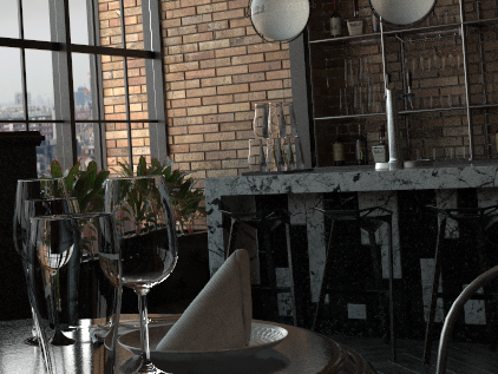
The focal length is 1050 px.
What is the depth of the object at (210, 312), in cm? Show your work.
Opposite edges: (150, 349), (251, 297)
Actual size ≈ 15.5 cm
Size in the image = √((251 − 150)² + (349 − 297)²) = 114 px
Depth = focal length × actual size / size in the image = 1050 × 15.5 / 114 = 142.8 cm
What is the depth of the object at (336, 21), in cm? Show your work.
Opposite edges: (335, 1), (335, 38)
Actual size ≈ 27.7 cm
Size in the image = 38 − 1 = 37 px
Depth = focal length × actual size / size in the image = 1050 × 27.7 / 37 = 786.1 cm
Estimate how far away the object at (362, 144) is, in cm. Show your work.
Opposite edges: (360, 125), (361, 165)
Actual size ≈ 29.3 cm
Size in the image = √((361 − 360)² + (165 − 125)²) = 40 px
Depth = focal length × actual size / size in the image = 1050 × 29.3 / 40 = 769.1 cm
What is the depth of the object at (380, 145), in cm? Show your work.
Opposite edges: (381, 126), (382, 163)
Actual size ≈ 26.6 cm
Size in the image = √((382 − 381)² + (163 − 126)²) = 37 px
Depth = focal length × actual size / size in the image = 1050 × 26.6 / 37 = 754.9 cm
